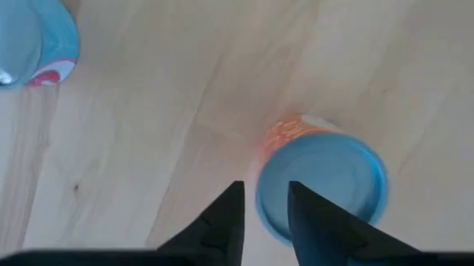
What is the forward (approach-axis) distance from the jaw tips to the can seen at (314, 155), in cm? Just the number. 2.8
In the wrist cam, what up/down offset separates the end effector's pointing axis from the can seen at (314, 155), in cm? up by 0.6
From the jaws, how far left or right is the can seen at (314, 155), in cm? right by 2.8
